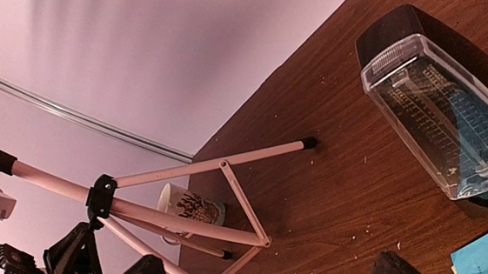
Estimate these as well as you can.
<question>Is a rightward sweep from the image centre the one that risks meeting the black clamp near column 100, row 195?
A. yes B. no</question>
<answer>B</answer>
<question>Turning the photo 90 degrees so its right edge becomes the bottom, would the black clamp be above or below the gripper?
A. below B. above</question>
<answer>B</answer>
